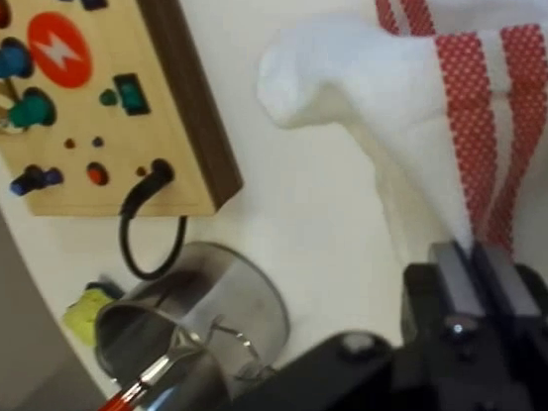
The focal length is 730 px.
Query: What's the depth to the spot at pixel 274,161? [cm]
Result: Maybe 39.4 cm.
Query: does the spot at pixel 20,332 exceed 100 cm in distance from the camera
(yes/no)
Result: yes
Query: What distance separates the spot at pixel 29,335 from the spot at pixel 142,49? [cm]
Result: About 126.8 cm, straight-line.
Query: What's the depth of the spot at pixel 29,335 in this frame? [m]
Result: Depth: 1.517 m.
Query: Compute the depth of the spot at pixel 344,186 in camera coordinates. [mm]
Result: The depth is 377 mm.
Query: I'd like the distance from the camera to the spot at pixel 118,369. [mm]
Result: Looks like 453 mm.
